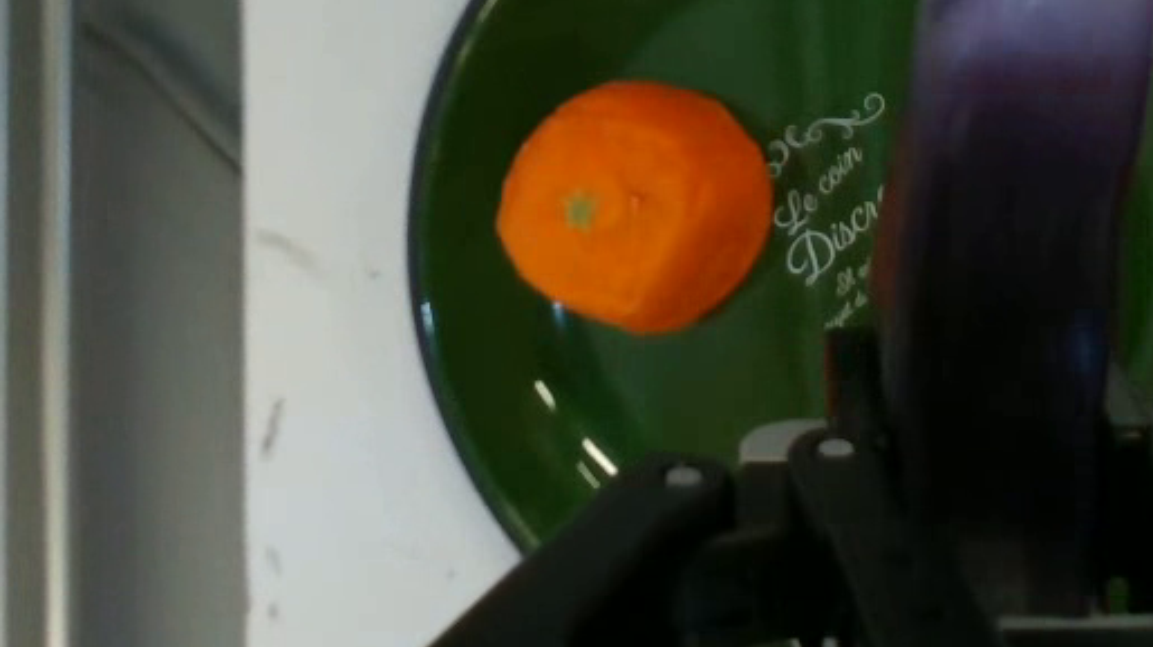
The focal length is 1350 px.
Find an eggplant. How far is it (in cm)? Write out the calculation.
Position in the image: (1035, 146)
Opposite edges: (911, 94), (1142, 124)
Apparent size = √((1142 - 911)² + (124 - 94)²) = 233 px
Real size ≈ 2.3 cm
Distance from the camera = focal length · real size / apparent size = 1350 · 2.3 / 233 = 13.3 cm
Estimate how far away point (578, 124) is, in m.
0.323
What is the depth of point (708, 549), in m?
0.130
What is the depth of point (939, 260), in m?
0.142
